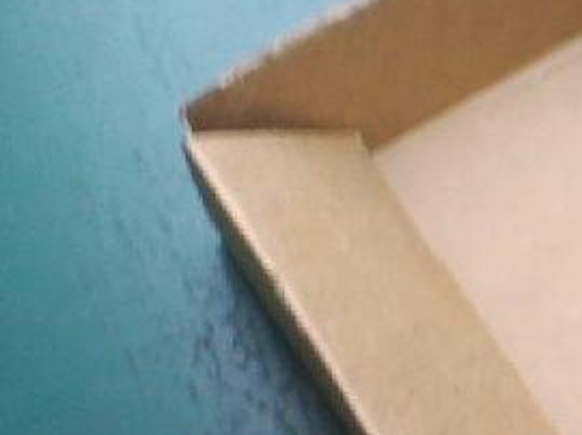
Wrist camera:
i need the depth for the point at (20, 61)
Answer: 45.1 centimetres
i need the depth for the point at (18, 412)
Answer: 40.2 centimetres
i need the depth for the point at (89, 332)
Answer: 41.1 centimetres
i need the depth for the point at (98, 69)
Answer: 44.8 centimetres
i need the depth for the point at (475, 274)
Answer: 40.9 centimetres
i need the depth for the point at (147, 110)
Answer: 44.0 centimetres
